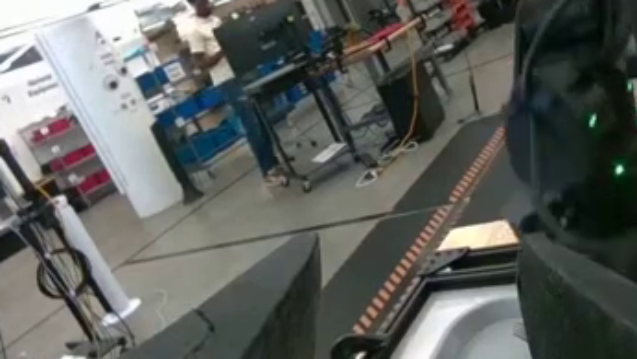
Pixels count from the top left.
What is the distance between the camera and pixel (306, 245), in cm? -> The camera is 10.0 centimetres from pixel (306, 245).
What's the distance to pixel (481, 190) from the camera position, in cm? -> About 331.5 centimetres.
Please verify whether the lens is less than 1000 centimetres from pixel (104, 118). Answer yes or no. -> yes
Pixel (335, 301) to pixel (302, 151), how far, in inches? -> About 104.9 inches, straight-line.
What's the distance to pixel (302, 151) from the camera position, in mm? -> Around 5448 millimetres.
